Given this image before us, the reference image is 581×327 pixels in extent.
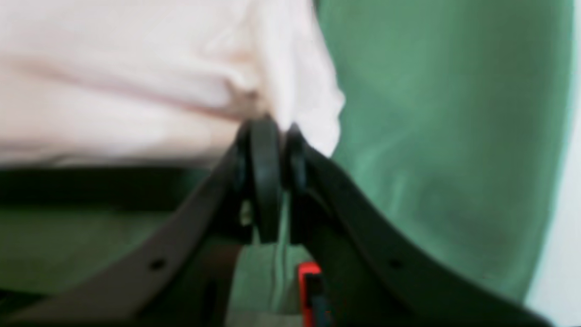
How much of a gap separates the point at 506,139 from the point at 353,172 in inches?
3.93

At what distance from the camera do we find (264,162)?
3.78 inches

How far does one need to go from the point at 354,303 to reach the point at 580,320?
10.11 inches

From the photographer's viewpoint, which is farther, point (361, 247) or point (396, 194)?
point (396, 194)

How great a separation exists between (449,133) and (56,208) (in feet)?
0.939

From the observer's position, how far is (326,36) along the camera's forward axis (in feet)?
0.619

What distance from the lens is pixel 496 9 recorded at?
0.186 meters

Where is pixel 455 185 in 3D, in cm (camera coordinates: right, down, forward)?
(11.0, 1.5, 19.9)

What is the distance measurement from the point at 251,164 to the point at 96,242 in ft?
0.616

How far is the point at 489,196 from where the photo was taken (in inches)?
7.75

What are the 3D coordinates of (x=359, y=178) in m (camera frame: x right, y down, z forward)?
(0.047, 0.010, 0.202)

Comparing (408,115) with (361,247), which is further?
(408,115)

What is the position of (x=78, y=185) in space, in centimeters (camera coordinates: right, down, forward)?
(-15.6, 1.6, 20.7)

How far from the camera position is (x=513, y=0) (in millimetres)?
185

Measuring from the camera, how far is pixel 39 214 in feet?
0.695

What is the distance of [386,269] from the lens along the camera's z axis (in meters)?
0.057

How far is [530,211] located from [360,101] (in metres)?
0.132

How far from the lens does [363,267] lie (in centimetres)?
6.1

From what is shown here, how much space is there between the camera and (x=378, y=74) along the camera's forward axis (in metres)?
0.192

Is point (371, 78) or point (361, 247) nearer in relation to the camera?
point (361, 247)

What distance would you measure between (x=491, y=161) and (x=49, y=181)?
0.311 meters
